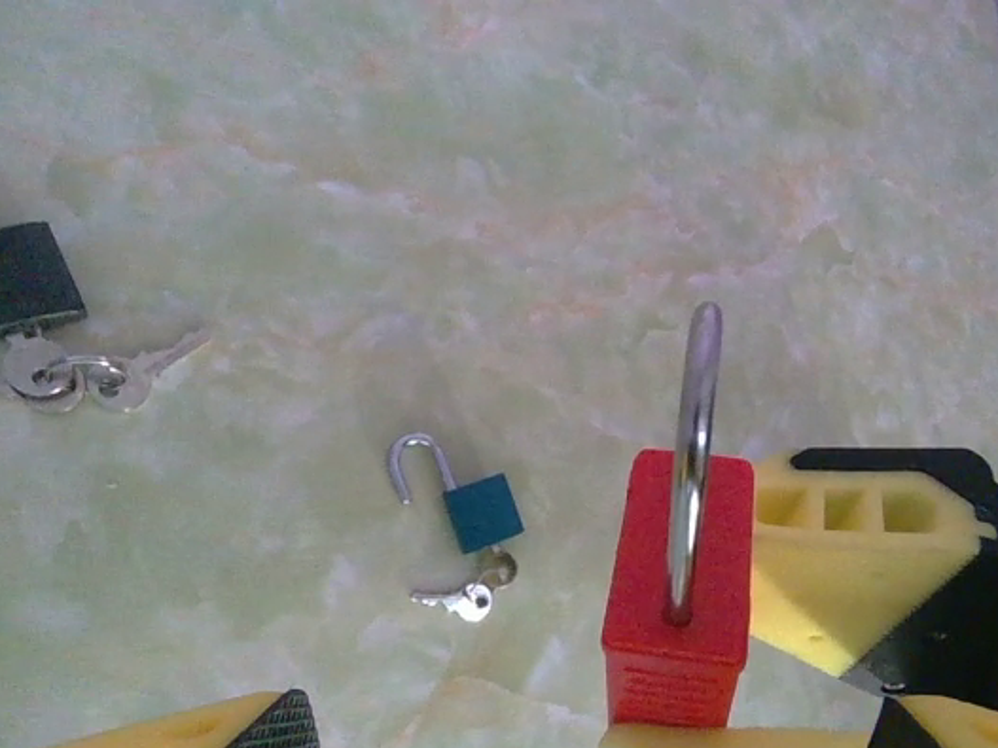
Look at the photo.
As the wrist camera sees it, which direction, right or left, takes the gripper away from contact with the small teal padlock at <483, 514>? right
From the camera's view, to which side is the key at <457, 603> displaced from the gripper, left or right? left
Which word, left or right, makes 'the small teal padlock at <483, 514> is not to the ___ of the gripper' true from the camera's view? right
